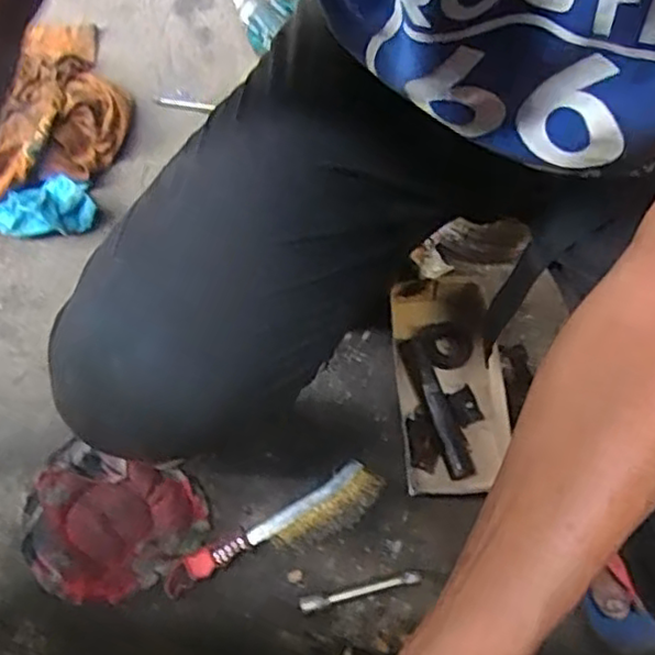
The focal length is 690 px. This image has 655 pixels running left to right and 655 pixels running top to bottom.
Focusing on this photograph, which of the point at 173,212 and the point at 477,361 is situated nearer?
the point at 173,212

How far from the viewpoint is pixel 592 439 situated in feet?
0.944

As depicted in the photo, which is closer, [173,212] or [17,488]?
[173,212]

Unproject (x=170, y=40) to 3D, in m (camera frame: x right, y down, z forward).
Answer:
(-0.208, -0.381, 0.920)

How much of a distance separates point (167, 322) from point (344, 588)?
0.448 m

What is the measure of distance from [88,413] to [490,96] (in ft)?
0.849

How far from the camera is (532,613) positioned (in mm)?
265

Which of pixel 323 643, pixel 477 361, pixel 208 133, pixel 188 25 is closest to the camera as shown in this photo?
pixel 208 133

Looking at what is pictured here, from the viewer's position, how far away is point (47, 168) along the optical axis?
0.815 m

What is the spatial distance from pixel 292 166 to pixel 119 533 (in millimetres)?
471

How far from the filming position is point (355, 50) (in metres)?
0.357

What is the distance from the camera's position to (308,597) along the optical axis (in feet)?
2.275

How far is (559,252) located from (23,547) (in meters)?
0.600

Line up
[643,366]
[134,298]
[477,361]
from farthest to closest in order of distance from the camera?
[477,361] → [134,298] → [643,366]

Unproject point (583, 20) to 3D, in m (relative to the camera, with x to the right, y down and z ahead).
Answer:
(0.099, -0.119, 0.269)

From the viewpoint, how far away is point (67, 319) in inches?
15.37

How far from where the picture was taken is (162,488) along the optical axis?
717mm

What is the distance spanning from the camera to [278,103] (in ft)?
1.390

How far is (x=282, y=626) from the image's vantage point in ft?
2.316

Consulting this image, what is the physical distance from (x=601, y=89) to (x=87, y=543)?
0.640m

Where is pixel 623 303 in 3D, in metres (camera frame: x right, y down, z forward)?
(0.136, -0.011, 0.319)

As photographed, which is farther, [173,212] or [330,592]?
[330,592]

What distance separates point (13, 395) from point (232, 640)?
36.0 centimetres
